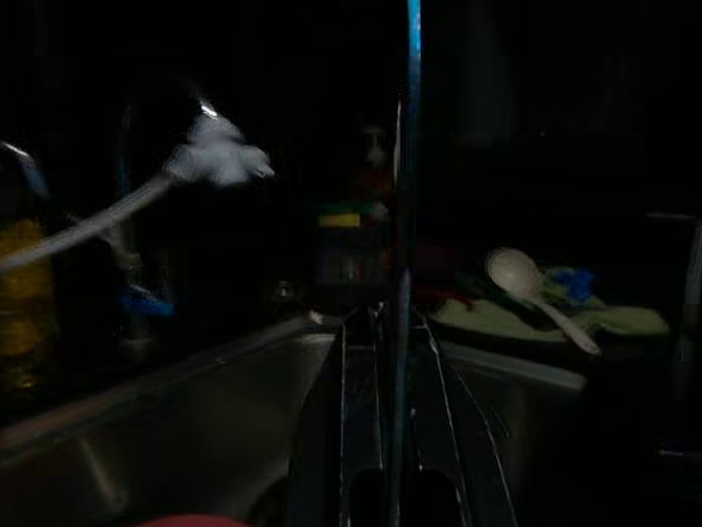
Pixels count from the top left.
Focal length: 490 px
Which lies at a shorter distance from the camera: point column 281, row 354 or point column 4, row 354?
point column 4, row 354
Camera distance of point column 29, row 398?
around 44.7 cm
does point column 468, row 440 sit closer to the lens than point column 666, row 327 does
yes
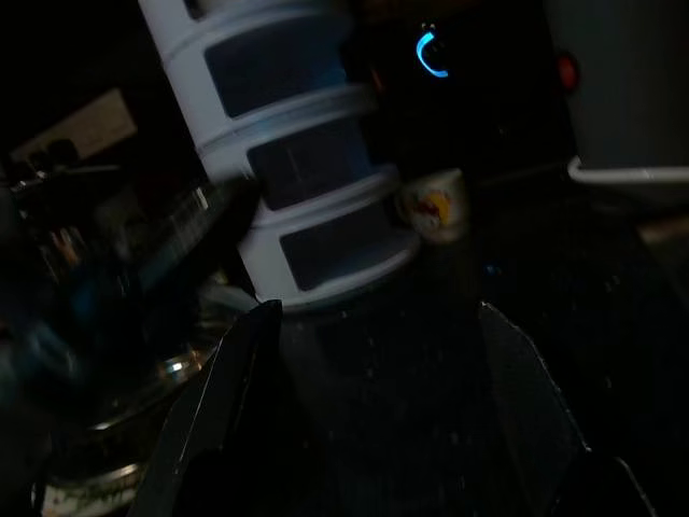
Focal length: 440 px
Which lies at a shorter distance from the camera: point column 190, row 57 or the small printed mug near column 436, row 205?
point column 190, row 57
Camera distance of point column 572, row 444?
around 6.7 cm
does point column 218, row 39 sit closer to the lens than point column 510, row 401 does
no
